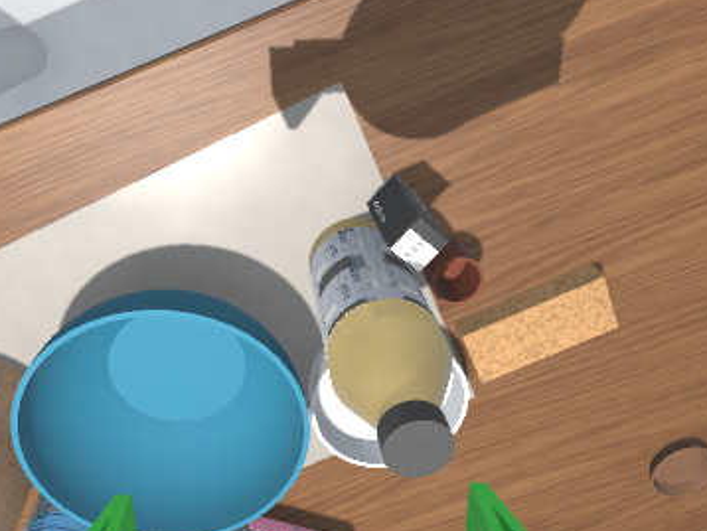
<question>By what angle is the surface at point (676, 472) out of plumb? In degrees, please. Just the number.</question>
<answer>88</answer>
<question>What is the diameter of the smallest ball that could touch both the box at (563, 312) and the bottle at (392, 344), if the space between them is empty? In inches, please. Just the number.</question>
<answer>2</answer>
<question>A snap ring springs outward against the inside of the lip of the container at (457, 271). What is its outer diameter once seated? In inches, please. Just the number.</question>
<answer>1</answer>
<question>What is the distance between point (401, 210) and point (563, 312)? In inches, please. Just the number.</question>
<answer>6</answer>
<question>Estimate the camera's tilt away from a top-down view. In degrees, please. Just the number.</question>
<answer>27</answer>
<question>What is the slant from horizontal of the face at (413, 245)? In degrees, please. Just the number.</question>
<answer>0</answer>
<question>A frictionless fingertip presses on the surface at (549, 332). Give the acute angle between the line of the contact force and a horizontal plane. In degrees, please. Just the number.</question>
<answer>90</answer>
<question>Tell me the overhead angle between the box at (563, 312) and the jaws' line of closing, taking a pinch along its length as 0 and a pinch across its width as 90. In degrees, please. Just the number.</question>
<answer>24</answer>
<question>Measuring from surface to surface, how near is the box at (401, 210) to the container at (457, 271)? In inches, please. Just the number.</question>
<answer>1</answer>
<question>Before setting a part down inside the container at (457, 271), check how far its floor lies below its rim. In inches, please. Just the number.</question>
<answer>1</answer>
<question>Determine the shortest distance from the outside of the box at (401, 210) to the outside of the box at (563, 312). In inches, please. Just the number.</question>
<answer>4</answer>
